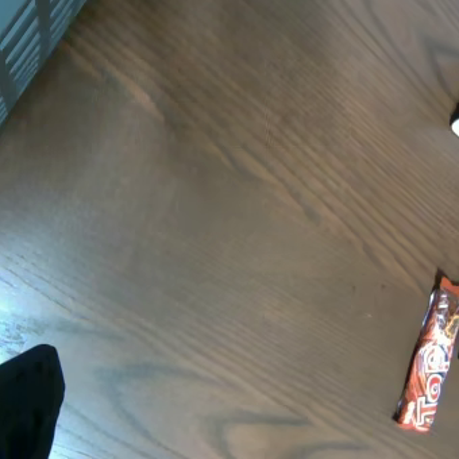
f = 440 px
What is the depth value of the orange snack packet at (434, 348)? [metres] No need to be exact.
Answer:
0.51 metres.
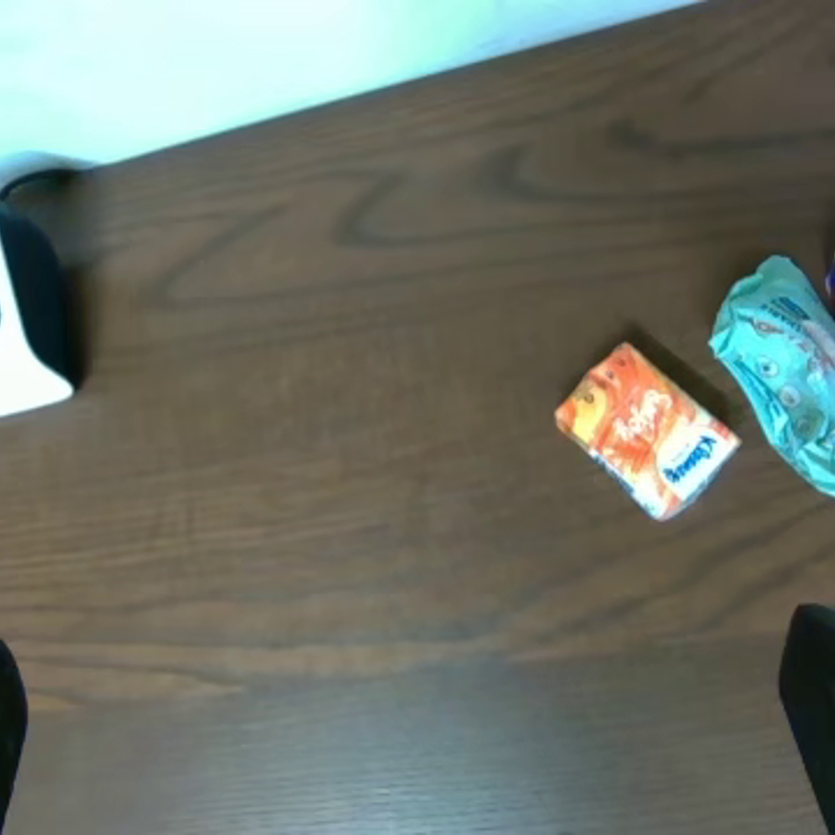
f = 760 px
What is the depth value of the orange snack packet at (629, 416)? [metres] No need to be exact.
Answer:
0.36 metres.
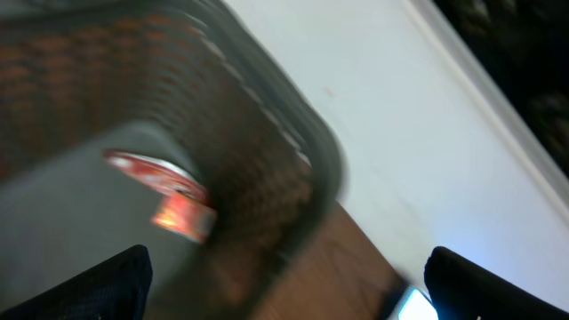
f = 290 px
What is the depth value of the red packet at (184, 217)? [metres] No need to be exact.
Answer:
0.42 metres.
